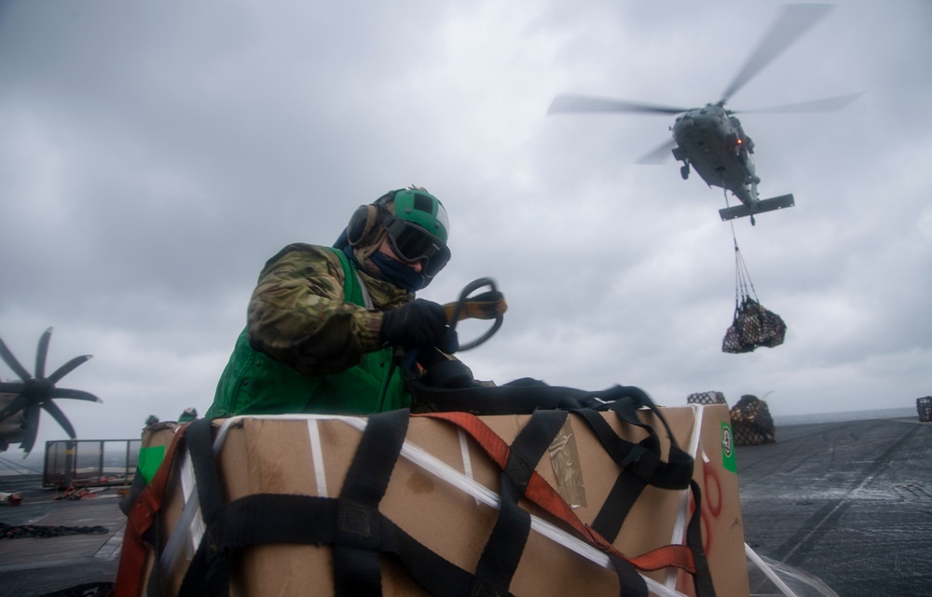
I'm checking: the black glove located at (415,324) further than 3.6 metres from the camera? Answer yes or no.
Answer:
No.
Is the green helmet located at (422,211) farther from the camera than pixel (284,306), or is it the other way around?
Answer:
The green helmet located at (422,211).
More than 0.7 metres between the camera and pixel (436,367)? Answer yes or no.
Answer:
Yes.
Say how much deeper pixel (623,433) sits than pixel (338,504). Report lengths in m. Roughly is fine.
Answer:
0.4 metres.
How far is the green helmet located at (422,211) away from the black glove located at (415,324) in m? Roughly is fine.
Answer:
0.5 metres.
